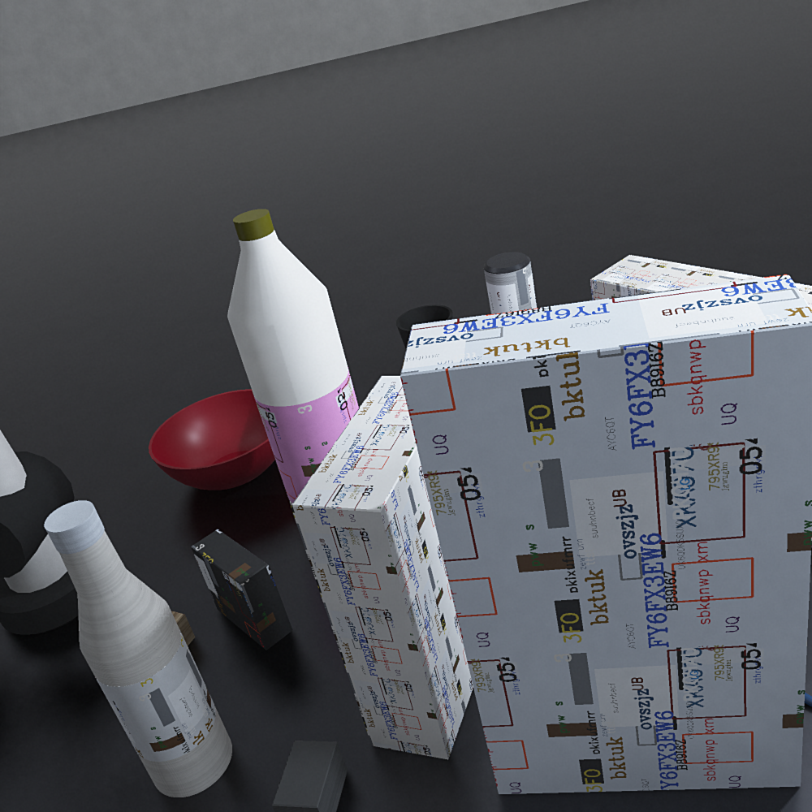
The bottle at [140, 659] and the bowl at [213, 442] differ in depth, and the closer of them is the bottle.
Measured from the camera, the block at [311, 778] is 56.6 centimetres away.
Of the spot at pixel [475, 644] and the box at [243, 588], the camera is farther from the box at [243, 588].
For the spot at pixel [808, 671] versus the spot at pixel [585, 682], closer to the camera is the spot at pixel [585, 682].
The distance between the lens and the spot at pixel [157, 251] is 173.9 centimetres.
Relative to the camera, the spot at pixel [550, 809] sits at a depth of 54.8 centimetres.
The z-distance from the camera to the spot at pixel [415, 666] is 55.0 centimetres.
